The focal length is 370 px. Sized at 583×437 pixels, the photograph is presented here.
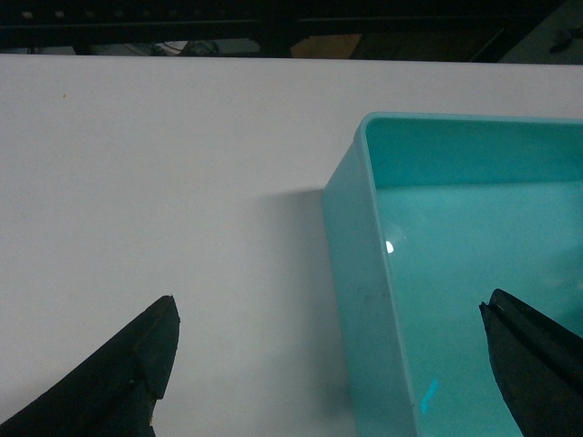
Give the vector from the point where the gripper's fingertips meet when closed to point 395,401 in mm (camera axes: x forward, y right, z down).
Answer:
(86, 40, 64)

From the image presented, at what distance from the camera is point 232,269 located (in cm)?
27.2

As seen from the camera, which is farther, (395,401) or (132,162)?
(132,162)

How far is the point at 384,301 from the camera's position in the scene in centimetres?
18.8

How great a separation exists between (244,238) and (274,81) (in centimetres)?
14.7

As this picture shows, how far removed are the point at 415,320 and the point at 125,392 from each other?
25.7 centimetres

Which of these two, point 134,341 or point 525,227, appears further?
point 525,227

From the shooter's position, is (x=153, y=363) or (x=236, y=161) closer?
(x=153, y=363)

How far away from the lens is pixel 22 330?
23.1 centimetres

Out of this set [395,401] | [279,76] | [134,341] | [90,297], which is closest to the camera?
[134,341]

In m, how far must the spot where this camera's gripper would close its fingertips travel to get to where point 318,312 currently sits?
0.182

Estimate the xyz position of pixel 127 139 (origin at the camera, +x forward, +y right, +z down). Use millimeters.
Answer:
(280, -129, -69)

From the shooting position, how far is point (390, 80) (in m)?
0.363

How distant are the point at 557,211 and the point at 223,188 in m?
0.332

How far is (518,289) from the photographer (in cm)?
33.3

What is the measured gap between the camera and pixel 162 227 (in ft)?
0.882

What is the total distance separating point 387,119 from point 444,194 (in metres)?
0.155

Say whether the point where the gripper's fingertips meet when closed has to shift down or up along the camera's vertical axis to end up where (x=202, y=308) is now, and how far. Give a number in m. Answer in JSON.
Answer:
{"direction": "down", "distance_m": 0.033}

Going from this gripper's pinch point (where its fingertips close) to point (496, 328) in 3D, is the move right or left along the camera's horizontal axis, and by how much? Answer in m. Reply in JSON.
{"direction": "right", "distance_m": 0.042}

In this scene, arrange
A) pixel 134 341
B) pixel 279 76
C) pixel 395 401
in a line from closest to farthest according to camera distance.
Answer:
pixel 134 341 < pixel 395 401 < pixel 279 76

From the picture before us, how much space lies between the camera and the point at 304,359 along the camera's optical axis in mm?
267

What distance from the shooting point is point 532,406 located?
82 mm

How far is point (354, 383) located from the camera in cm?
25.4

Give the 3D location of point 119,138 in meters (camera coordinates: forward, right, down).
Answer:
(0.279, -0.135, -0.069)

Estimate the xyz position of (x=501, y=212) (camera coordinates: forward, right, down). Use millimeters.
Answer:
(352, 194, -17)

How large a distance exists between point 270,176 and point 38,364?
200 millimetres

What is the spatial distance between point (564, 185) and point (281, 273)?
0.322 meters
